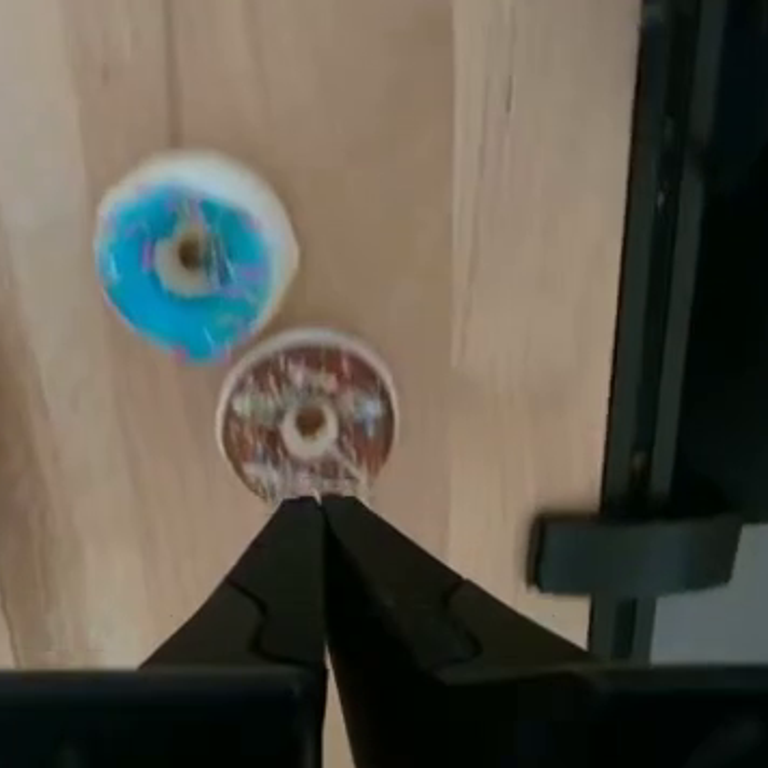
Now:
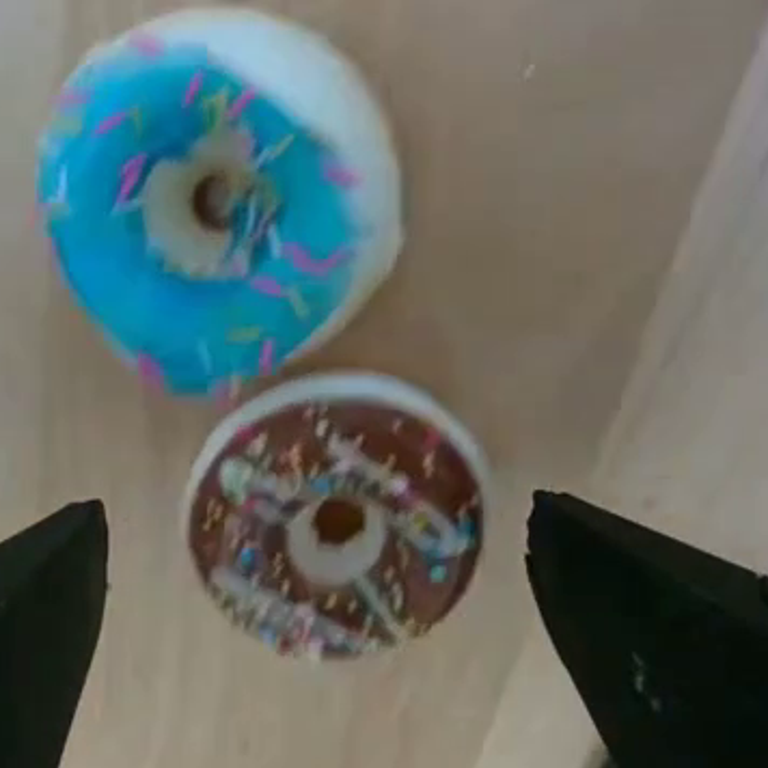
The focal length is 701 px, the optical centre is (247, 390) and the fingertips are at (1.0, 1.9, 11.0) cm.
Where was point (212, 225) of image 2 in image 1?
[193, 266]
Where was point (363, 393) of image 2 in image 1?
[298, 340]
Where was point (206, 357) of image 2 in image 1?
[209, 338]
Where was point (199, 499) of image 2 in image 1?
[225, 424]
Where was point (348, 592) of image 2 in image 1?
[325, 458]
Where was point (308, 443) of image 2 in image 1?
[277, 373]
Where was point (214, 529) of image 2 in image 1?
[237, 439]
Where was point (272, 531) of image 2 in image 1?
[272, 432]
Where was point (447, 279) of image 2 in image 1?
[331, 263]
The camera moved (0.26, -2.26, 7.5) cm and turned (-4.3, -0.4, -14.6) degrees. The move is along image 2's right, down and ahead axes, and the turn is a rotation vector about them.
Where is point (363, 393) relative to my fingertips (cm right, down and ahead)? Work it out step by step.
In image 1: (298, 340)
Lens distortion: small
With the camera's turn undone = (298, 340) rotated by (4.3, 0.4, 14.6) degrees = (321, 303)
Shift in y = 303 − 393 = -90 px
Pixels from centre = 303 − 390 = -87 px
Depth = (focal length × move down − pixels from centre × move ahead) ÷ shift = (701 × (-2.26) − (-87) × 7.5) ÷ (-90) = (-1584.26 − (-652.5)) ÷ (-90) = -931.76 ÷ (-90) = 10.4 cm
Right of the camera = (x − centre x) × depth ÷ focal length = (363 − 247) × 10.4 ÷ 701 = 1.7 cm
Down from the camera = (y − centre y) × depth ÷ focal length = (393 − 390) × 10.4 ÷ 701 = 0.0 cm
From the fingertips = (right, down, depth) − fingertips = (1.7, 0.0, 10.4) − (1.0, 1.9, 11.0) = (0.7, -1.9, -0.6) cm
Between the fingers? no
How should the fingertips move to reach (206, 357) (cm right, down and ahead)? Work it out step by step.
In image 1: (209, 338)
Lens distortion: small
With the camera's turn undone = (209, 338) rotated by (4.3, 0.4, 14.6) degrees = (235, 278)
Shift in y = 278 − 357 = -79 px
Pixels from centre = 278 − 390 = -112 px
Depth = (focal length × move down − pixels from centre × move ahead) ÷ shift = (701 × (-2.26) − (-112) × 7.5) ÷ (-79) = (-1584.26 − (-840)) ÷ (-79) = -744.26 ÷ (-79) = 9.4 cm
Right of the camera = (x − centre x) × depth ÷ focal length = (206 − 247) × 9.4 ÷ 701 = -0.5 cm
Down from the camera = (y − centre y) × depth ÷ focal length = (357 − 390) × 9.4 ÷ 701 = -0.4 cm
From the fingertips = (right, down, depth) − fingertips = (-0.5, -0.4, 9.4) − (1.0, 1.9, 11.0) = (-1.5, -2.3, -1.6) cm
Between the fingers? no
